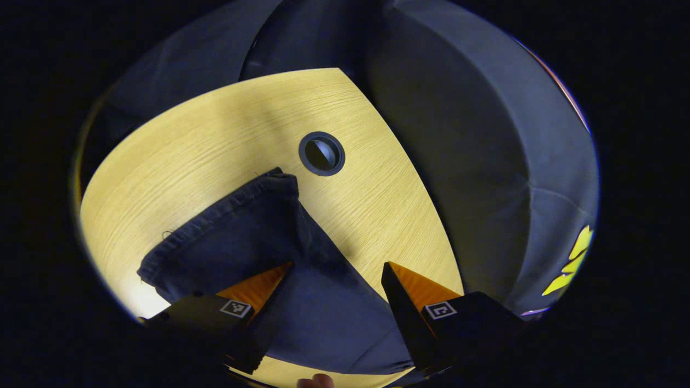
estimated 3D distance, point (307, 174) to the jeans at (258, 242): 0.113 m
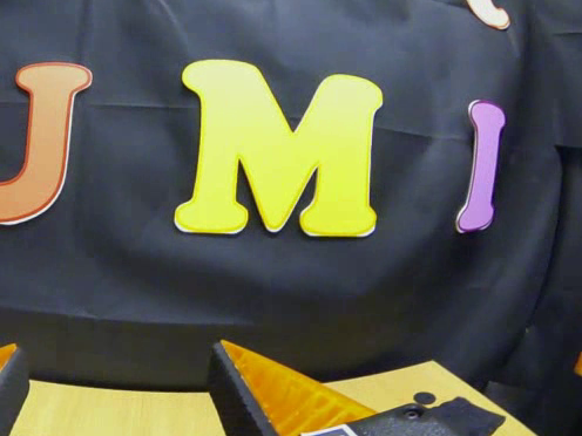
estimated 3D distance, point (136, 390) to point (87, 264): 0.294 m
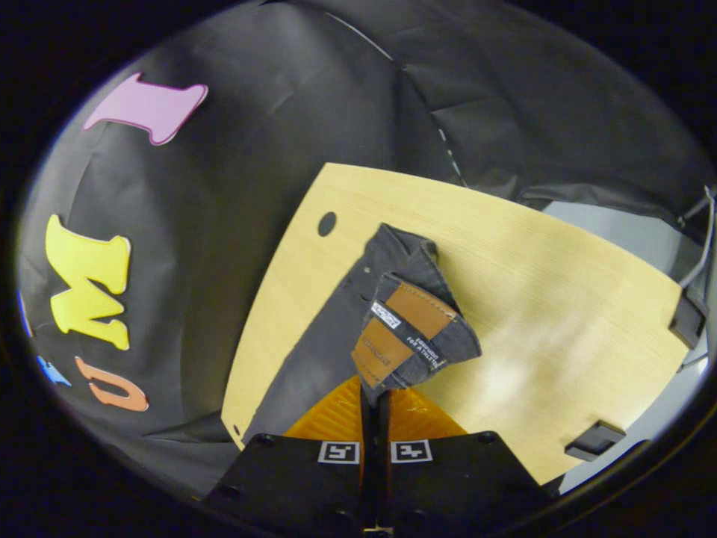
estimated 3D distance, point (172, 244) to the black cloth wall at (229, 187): 0.182 m
